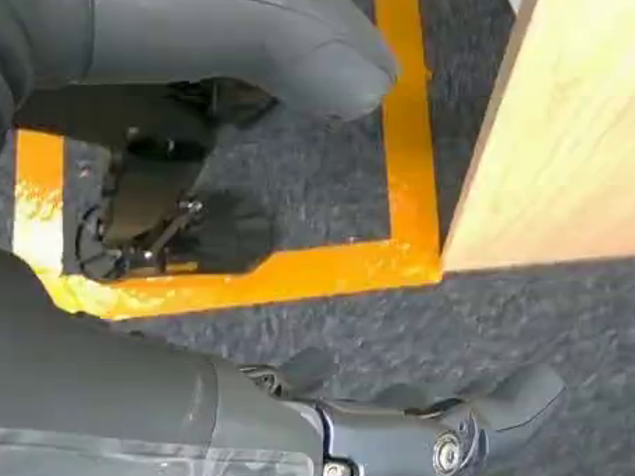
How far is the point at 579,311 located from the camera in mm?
708

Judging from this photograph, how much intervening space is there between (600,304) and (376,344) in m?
0.28

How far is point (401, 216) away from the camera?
30.12 inches

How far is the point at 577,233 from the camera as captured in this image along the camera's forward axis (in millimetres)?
576

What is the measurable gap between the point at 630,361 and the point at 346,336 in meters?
0.35

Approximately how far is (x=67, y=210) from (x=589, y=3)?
751 mm

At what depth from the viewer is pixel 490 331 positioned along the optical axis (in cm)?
71.8

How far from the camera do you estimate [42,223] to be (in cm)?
83.1

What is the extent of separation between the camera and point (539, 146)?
34.7 centimetres

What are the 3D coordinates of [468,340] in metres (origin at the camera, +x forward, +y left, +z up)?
(0.719, -0.185, -0.125)

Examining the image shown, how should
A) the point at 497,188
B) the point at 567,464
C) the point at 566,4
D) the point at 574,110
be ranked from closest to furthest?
the point at 566,4 → the point at 574,110 → the point at 497,188 → the point at 567,464

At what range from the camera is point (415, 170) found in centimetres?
77.7

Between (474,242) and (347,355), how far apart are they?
231 mm

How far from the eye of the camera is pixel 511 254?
65.7 cm

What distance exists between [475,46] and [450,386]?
1.501 ft

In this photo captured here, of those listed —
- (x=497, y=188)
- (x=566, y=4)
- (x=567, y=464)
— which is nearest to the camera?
(x=566, y=4)

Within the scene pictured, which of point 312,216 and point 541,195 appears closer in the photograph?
point 541,195

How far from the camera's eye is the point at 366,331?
2.422ft

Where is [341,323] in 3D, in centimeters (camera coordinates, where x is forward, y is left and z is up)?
(74.4, -3.2, -10.5)

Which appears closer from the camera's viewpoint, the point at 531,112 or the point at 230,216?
the point at 531,112

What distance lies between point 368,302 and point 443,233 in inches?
5.09

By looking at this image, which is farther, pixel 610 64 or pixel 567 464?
pixel 567 464

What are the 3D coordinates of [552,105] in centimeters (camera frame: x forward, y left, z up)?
(29.2, -11.9, 6.8)
